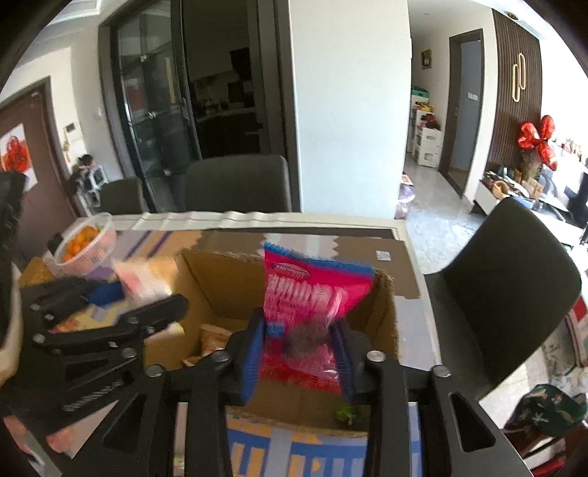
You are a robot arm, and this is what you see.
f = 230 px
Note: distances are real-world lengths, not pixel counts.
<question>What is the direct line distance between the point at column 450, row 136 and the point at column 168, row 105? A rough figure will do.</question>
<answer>About 3.35 metres</answer>
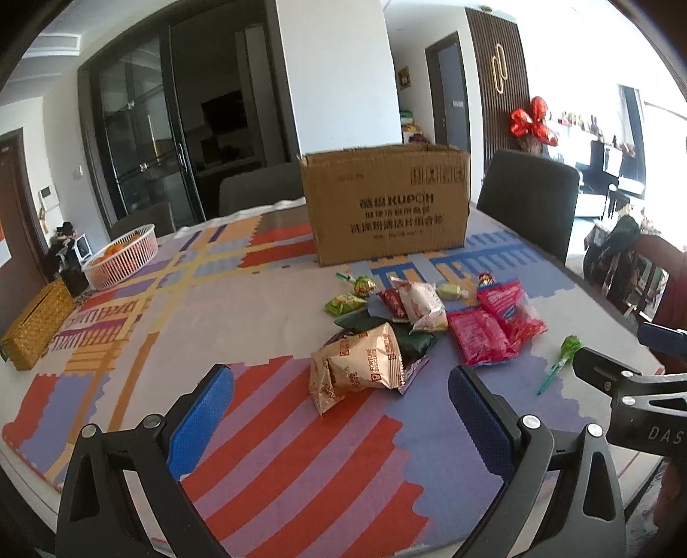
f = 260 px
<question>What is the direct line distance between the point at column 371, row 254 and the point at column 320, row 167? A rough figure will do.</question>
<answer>About 0.15 metres</answer>
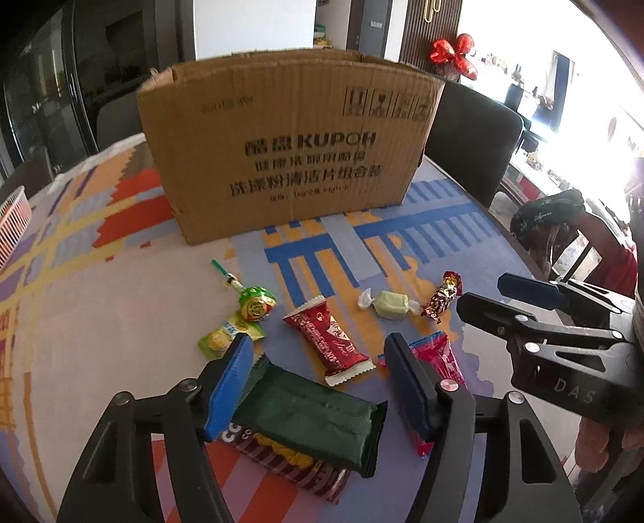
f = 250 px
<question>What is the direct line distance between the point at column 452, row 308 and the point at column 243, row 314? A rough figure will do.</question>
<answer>About 0.17 metres</answer>
